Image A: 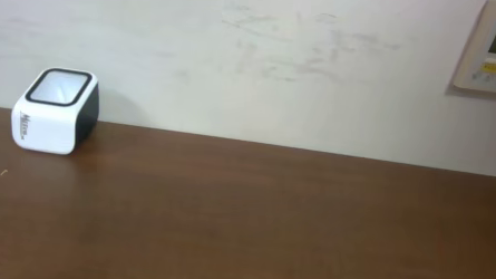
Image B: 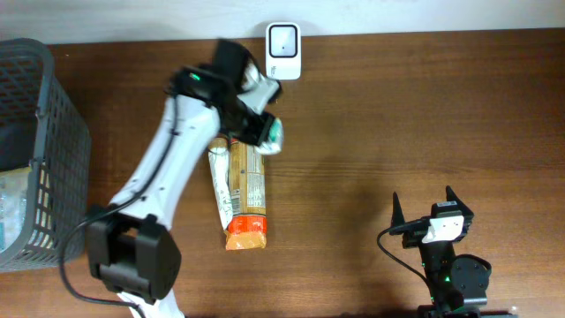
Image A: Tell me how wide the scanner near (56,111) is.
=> 12.3 cm
